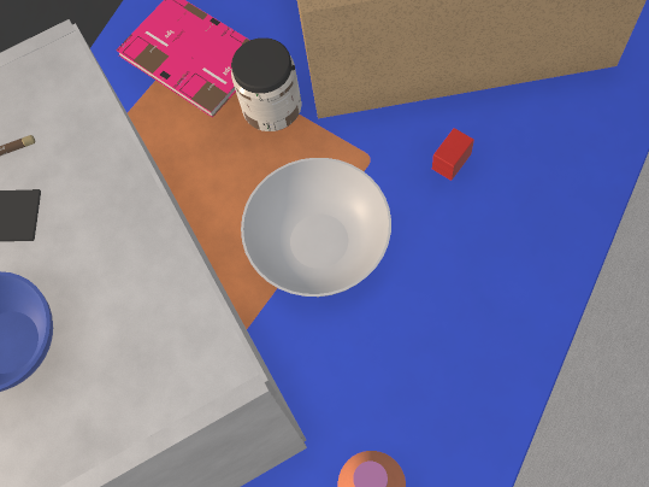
So how far away from us is the block at <453, 153> in this picture?
Answer:
39.4 inches
Give an estimate of the distance between the book at <186, 53> and point <134, 188>.
Answer:
18.3 inches
Need to know if the book at <186, 53> is further from the camera than point <288, 462>. True or false?
Answer:
true
Verify: point <617, 480> has smaller depth from the camera than point <535, 35>. True or false?
Answer:
false
60 inches: is point <263, 258> farther than that from the camera? True or false?
Answer:
false
how far apart point <175, 328> and the block at <453, 153>
Answer:
18.9 inches
Report the depth value at point <561, 151>.
Answer:
40.8 inches
Find the distance between point <175, 328> and the camera.
Answer:
25.8 inches
